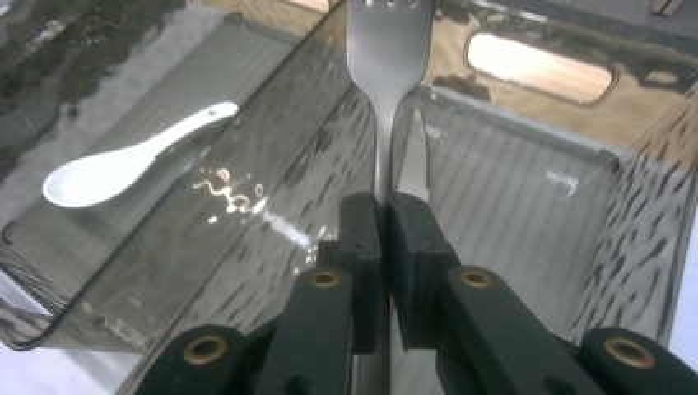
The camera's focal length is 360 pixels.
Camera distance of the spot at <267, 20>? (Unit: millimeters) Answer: 313
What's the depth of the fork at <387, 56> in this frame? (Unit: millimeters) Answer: 95
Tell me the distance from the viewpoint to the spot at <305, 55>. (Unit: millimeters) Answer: 202
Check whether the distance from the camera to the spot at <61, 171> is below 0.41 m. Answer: yes
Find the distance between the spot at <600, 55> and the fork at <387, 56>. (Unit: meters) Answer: 0.160
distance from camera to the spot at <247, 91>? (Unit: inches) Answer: 11.2
